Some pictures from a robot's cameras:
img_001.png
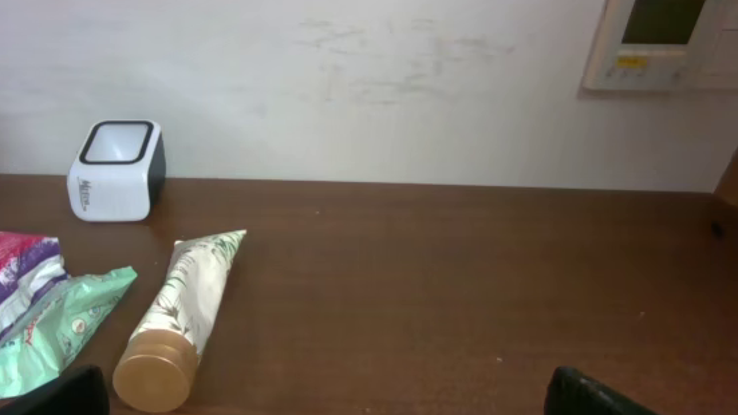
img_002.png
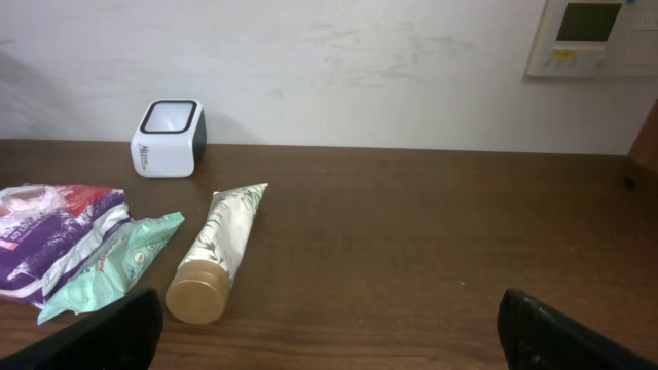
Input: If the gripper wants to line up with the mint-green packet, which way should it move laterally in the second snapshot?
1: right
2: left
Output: 2: left
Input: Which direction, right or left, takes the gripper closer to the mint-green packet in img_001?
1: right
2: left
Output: 2: left
